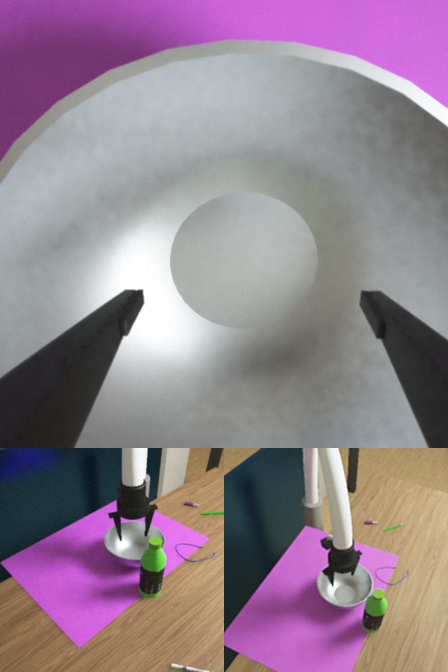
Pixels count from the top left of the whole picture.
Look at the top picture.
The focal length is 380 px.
Q: What distance is the spot at pixel <224, 438> from the camera at?
A: About 172 mm.
Q: Depth estimate for the spot at pixel <67, 215>, please.
A: I'd say 142 mm.
Q: What's the camera's distance to the bowl at <246, 258>?
A: I'd estimate 179 mm.
Q: Does the spot at pixel <212, 25> appear closer to the camera than the spot at pixel <367, 110> in this picture?
A: No.
Q: Using depth, how far is the bowl at <246, 258> from the spot at pixel <212, 25>?
A: ~99 mm
Q: How far apart are the spot at pixel <367, 110> and the spot at pixel <160, 1> in real space, point to point?
A: roughly 93 mm
